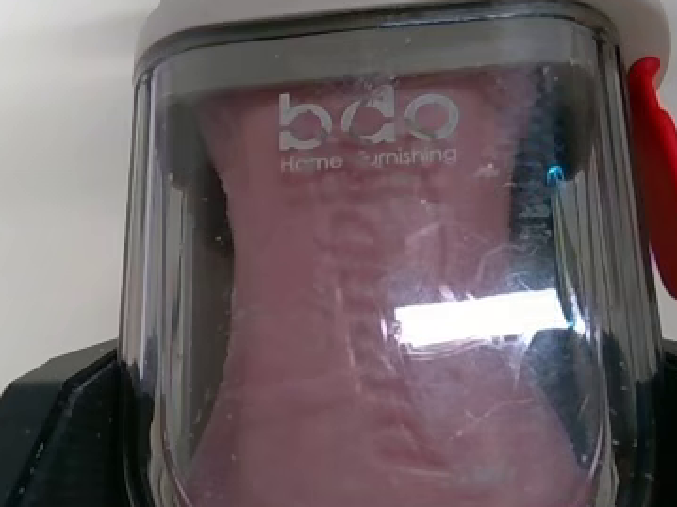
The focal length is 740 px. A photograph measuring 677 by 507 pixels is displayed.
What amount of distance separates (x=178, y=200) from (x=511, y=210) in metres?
0.04

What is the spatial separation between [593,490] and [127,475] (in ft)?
0.17

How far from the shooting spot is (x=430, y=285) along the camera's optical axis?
0.08m

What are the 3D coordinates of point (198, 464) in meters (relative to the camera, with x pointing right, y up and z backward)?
(-0.015, -0.023, -0.078)

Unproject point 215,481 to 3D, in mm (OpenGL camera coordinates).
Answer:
(-13, -24, -77)

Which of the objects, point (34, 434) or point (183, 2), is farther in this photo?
point (183, 2)

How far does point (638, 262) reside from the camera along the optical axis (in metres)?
0.09

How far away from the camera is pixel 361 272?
8.3 centimetres

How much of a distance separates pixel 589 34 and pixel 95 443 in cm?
7.6

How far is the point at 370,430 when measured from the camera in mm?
76

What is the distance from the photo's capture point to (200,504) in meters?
0.08

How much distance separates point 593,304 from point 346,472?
0.109 feet

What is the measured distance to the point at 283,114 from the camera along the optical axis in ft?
0.29

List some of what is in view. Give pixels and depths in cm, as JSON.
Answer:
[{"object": "red latch", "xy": [670, 206], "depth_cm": 9.2}]

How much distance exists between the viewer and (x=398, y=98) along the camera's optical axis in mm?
88

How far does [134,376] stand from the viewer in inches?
3.37
